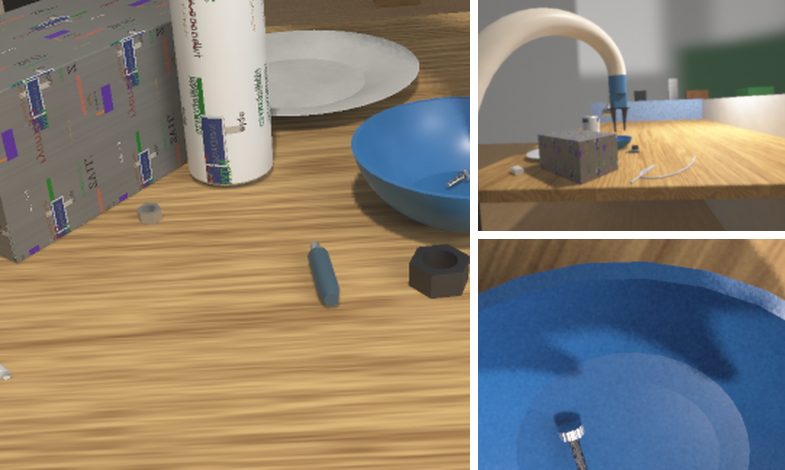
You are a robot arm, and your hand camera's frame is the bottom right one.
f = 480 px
[request] Determine the distance from the spot at pixel 761,315 to the bolt @ 572,434. Tell me briefly.
[reply] Roughly 6.3 cm in a straight line.
[request] Determine the distance from the spot at pixel 667,398 to the bowl @ 674,446. Tell me briefly.
[reply] Roughly 1.6 cm in a straight line.
[request] Determine the distance from the spot at pixel 755,267 to the spot at pixel 643,443. Tell me briefly.
[reply] Roughly 5.8 cm in a straight line.
[request] Determine the distance from the spot at pixel 771,312 to the spot at pixel 536,466. Tell me briefly.
[reply] Roughly 8.7 cm in a straight line.
